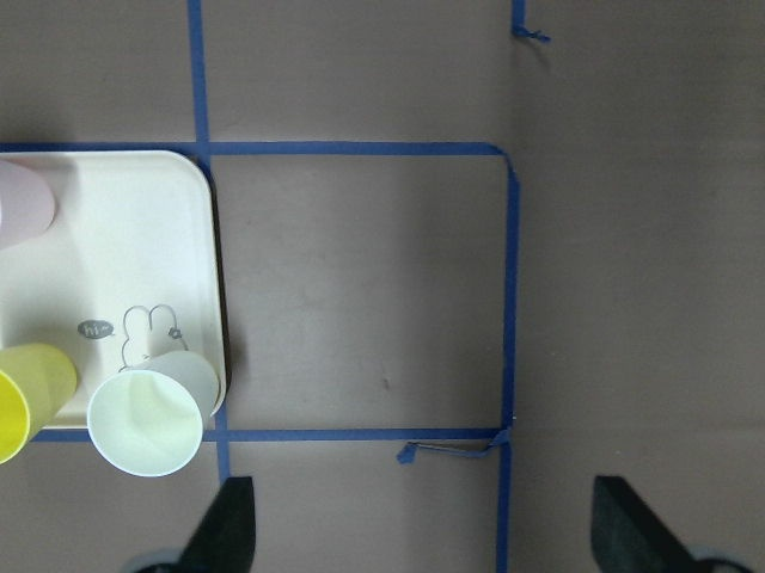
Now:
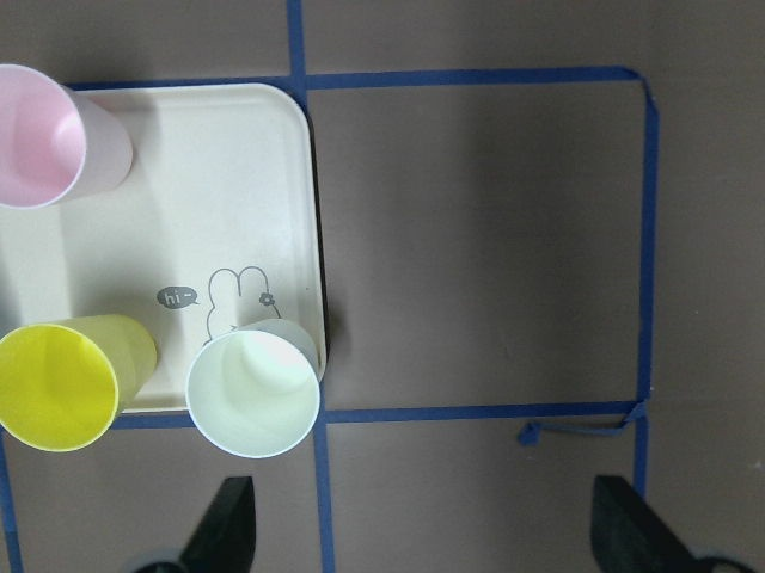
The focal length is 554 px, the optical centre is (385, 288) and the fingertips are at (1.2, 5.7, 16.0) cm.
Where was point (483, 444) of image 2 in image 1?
[366, 462]
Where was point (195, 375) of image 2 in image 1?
[97, 404]
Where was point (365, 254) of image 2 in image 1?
[262, 297]
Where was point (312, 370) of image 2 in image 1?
[196, 402]
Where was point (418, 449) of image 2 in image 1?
[310, 465]
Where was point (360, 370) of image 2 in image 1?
[258, 395]
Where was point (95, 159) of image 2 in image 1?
[18, 213]
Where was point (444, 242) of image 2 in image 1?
[331, 289]
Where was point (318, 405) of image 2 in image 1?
[203, 432]
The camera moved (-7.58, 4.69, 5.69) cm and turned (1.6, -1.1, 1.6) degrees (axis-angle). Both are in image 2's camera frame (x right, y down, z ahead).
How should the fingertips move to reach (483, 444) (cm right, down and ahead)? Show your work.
Same point in image 1: (366, 462)
Lens distortion: small
Without the rotation = (366, 462) rotated by (-1.6, 1.1, -1.6) degrees = (382, 479)
Shift in x = 382 - 483 = -101 px
Pixels from centre = 382 - 385 = -3 px
Depth = (focal length * move right - pixels from centre * move ahead) / shift = (554 * (-7.58) - (-3) * 5.69) / (-101) = (-4199.32 - (-17.07)) / (-101) = -4182.25 / (-101) = 41.4 cm
Right of the camera = (x - centre x) * depth / focal length = (483 - 385) * 41.4 / 554 = 7.3 cm
Down from the camera = (y - centre y) * depth / focal length = (444 - 288) * 41.4 / 554 = 11.7 cm
From the fingertips = (right, down, depth) - fingertips = (7.3, 11.7, 41.4) - (1.2, 5.7, 16.0) = (6.1, 6.0, 25.4) cm
Between the fingers? no
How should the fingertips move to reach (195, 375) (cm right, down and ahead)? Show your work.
Same point in image 1: (97, 404)
Lens distortion: small
Without the rotation = (97, 404) rotated by (-1.6, 1.1, -1.6) degrees = (112, 427)
Shift in x = 112 - 195 = -83 px
Pixels from centre = 112 - 385 = -273 px
Depth = (focal length * move right - pixels from centre * move ahead) / shift = (554 * (-7.58) - (-273) * 5.69) / (-83) = (-4199.32 - (-1553.37)) / (-83) = -2645.95 / (-83) = 31.9 cm
Right of the camera = (x - centre x) * depth / focal length = (195 - 385) * 31.9 / 554 = -10.9 cm
Down from the camera = (y - centre y) * depth / focal length = (375 - 288) * 31.9 / 554 = 5.0 cm
From the fingertips = (right, down, depth) - fingertips = (-10.9, 5.0, 31.9) - (1.2, 5.7, 16.0) = (-12.1, -0.7, 15.9) cm
Between the fingers? no
